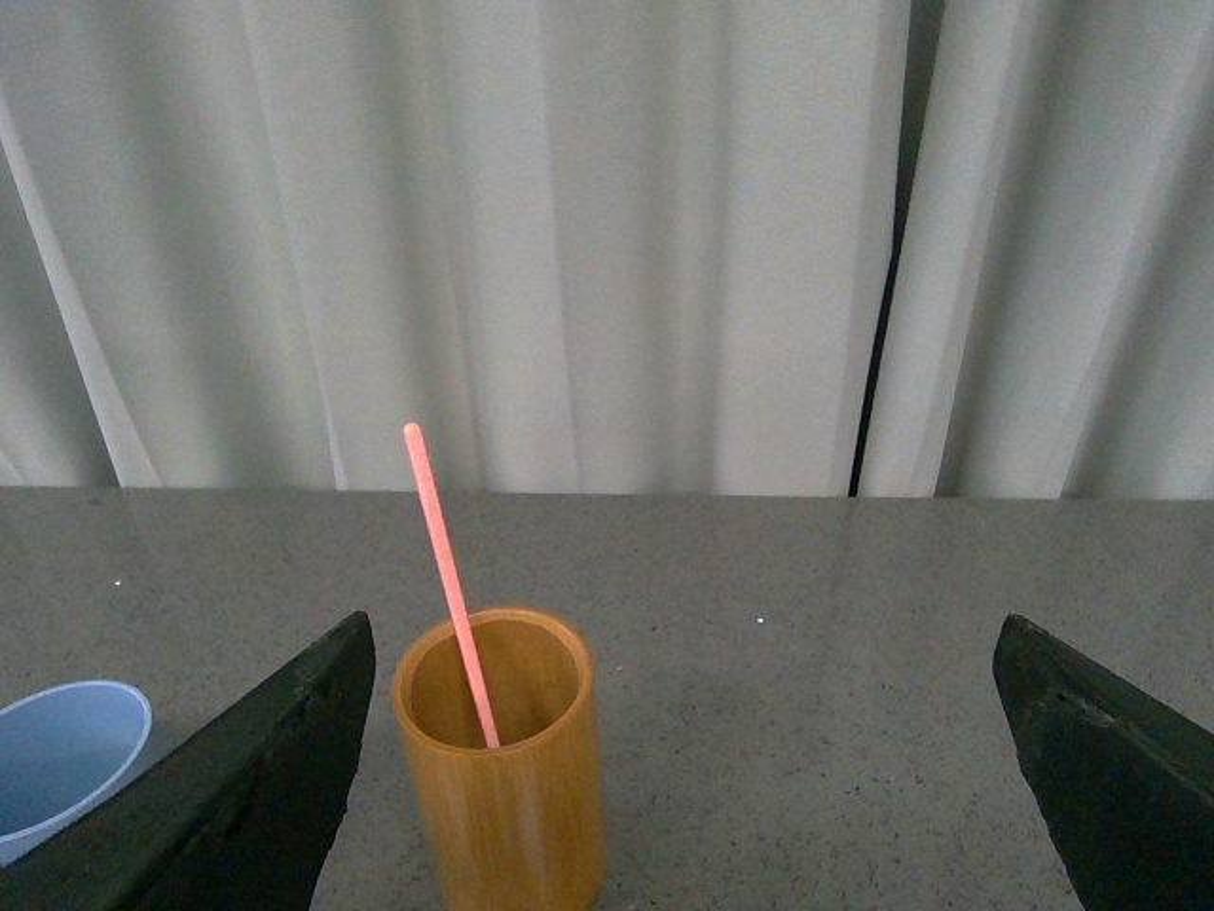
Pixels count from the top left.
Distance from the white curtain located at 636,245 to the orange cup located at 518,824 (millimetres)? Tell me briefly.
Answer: 413 mm
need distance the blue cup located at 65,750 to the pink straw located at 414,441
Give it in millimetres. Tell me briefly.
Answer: That's roughly 212 mm.
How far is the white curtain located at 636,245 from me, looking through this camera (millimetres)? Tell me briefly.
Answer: It's about 563 mm away.
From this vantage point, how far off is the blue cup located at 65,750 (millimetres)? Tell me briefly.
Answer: Approximately 333 mm.
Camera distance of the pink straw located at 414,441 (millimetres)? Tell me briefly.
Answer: Roughly 314 mm from the viewpoint.
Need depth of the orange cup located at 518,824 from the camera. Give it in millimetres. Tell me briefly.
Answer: Close to 285 mm.
